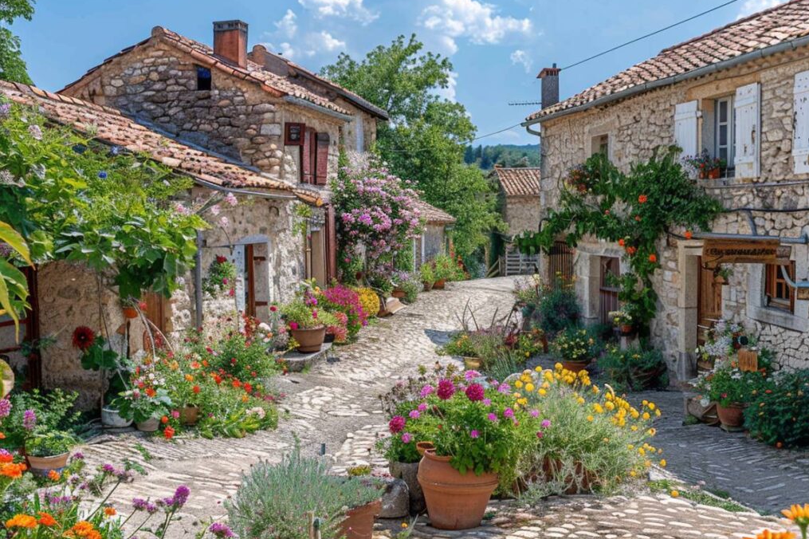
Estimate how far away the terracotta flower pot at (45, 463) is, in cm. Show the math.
Edges: (26, 461), (69, 458)
Actual size ≈ 32.7 cm
Apparent size = √((69 − 26)² + (461 − 458)²) = 43 px
Focal length ≈ 810 px
Depth = focal length × actual size / apparent size = 810 × 32.7 / 43 = 616.0 cm
